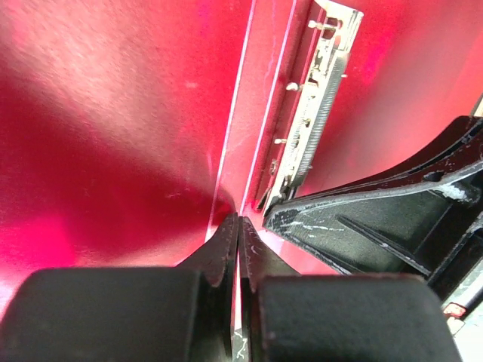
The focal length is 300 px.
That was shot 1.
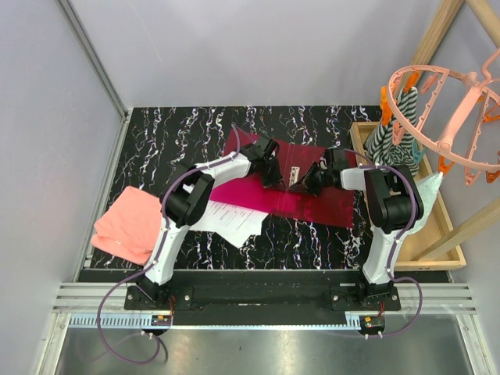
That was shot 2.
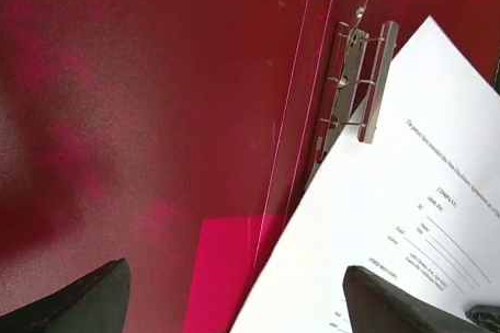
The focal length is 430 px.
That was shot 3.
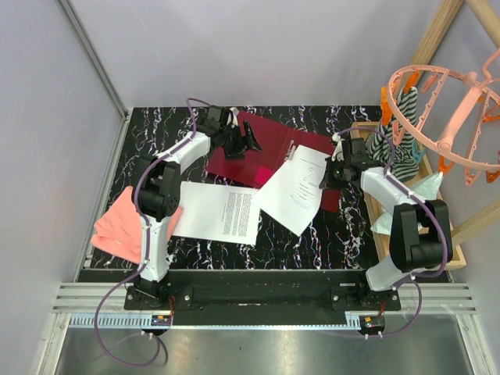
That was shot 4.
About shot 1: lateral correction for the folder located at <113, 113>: left
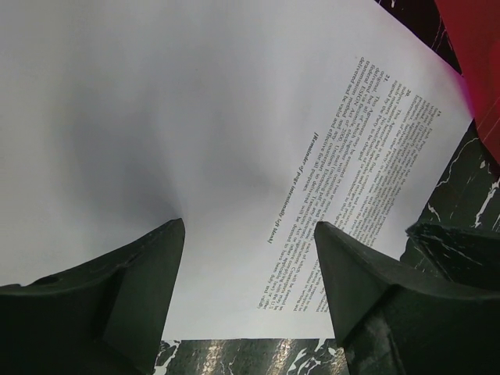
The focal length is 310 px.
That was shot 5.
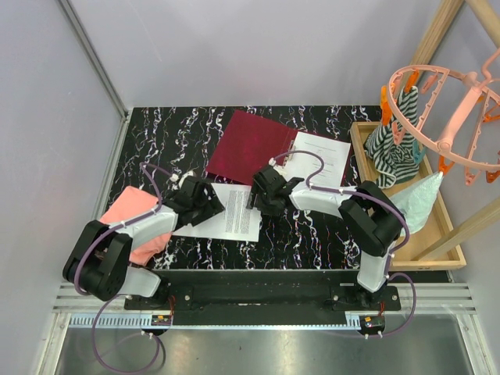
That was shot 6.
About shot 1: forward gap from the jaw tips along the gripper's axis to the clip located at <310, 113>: 3.3 centimetres
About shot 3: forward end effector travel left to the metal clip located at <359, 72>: 14.4 centimetres
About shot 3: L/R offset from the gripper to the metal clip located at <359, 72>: 6.7 centimetres to the right
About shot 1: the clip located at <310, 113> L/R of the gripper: right
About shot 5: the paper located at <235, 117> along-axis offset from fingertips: 3.8 centimetres
